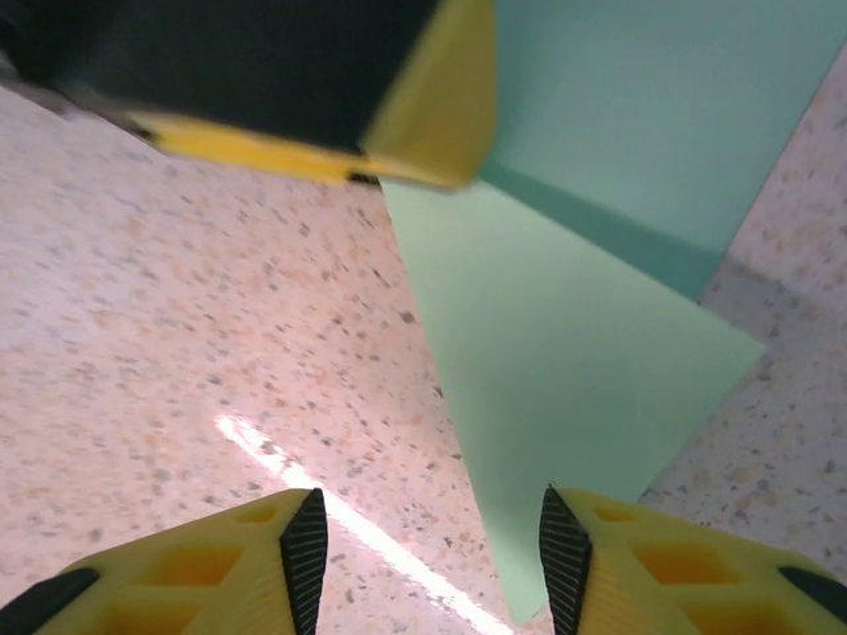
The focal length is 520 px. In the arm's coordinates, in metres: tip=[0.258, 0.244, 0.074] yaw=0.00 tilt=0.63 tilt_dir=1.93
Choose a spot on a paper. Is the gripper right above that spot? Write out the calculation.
Paper: pixel (651, 113)
Going straight down, the gripper lands at: (482, 466)
Gap right in the picture ≈ 0.051 m
Gap up in the picture ≈ 0.099 m
Picture right, in the arm's axes = (cos(yaw), sin(yaw)) = (cos(0.00), sin(0.00)) = (1.000, 0.000)
Picture up, in the arm's axes = (-sin(yaw), cos(yaw)) = (0.000, 1.000)
Move = gap right * picture right + gap up * picture up = 0.051 * (1.000, 0.000) + 0.099 * (0.000, 1.000) = (0.051, 0.099) m
New position = tip + move = (0.258, 0.244) + (0.051, 0.099) = (0.309, 0.343) m
Length of the move = sqrt(0.051^2 + 0.099^2) = 0.111 m
Lined up (within 0.02 m)? 0.111 >= 0.02, so no
